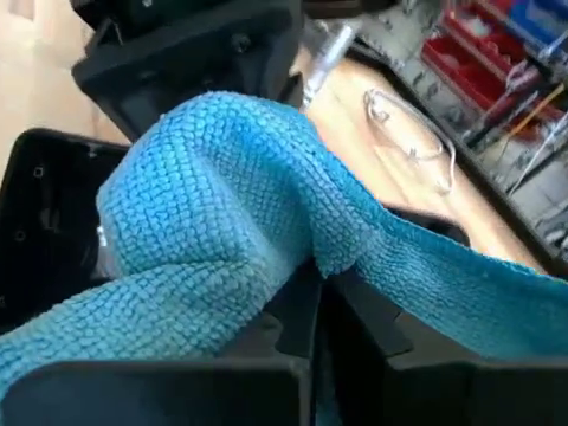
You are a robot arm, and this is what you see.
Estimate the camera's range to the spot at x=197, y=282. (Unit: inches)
approximately 3.2 in
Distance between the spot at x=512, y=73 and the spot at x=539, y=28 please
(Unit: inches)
approximately 11.7 in
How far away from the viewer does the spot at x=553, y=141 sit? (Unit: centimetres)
approximately 195.7 cm
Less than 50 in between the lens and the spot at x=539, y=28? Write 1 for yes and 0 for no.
0
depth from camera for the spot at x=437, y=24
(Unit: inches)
approximately 106.2 in
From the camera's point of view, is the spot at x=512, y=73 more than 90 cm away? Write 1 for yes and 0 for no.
1
